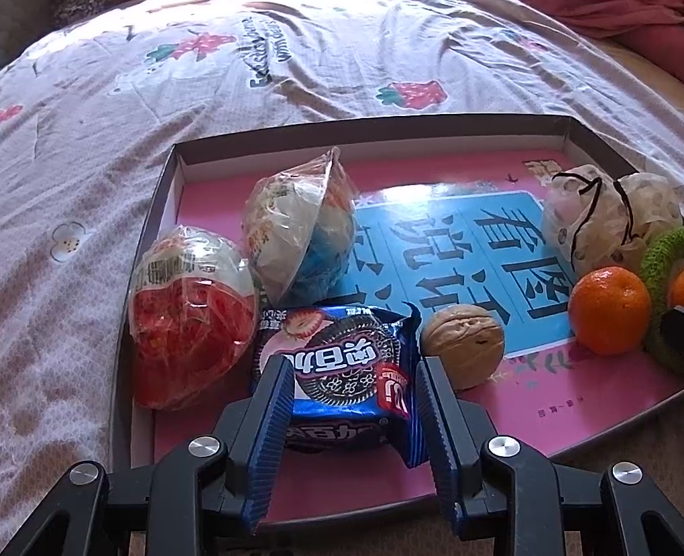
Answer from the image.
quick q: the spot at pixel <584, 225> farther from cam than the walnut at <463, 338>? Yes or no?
yes
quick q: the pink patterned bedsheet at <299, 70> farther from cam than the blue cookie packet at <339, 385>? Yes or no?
yes
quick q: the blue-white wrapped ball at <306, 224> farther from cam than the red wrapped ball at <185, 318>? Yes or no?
yes
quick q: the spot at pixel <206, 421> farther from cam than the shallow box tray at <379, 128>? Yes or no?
no
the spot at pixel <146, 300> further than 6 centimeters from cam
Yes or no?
yes
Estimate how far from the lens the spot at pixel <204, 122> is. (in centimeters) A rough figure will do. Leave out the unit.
31
